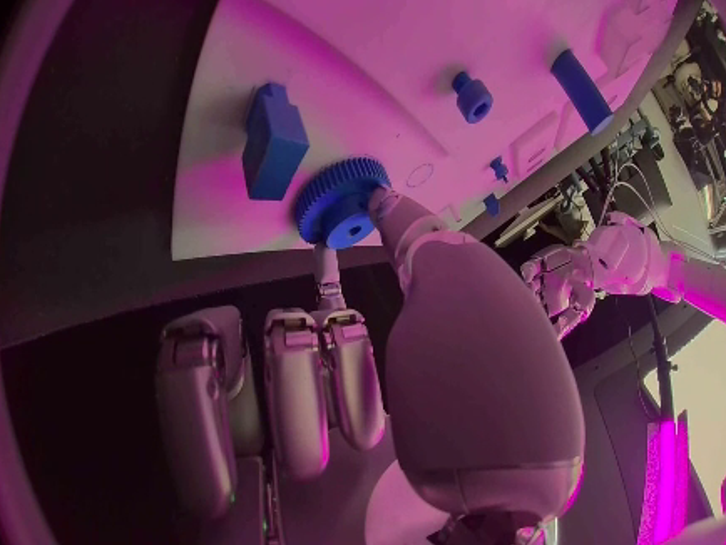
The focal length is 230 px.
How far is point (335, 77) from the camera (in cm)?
6.8
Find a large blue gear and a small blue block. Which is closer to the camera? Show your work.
Large blue gear: at (333, 211), depth ≈ 11.6 cm
Small blue block: at (276, 144), depth ≈ 5.2 cm
Comparison: 5.2 < 11.6
Closer to the camera: small blue block
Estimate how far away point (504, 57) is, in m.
0.071
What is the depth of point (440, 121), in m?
0.097
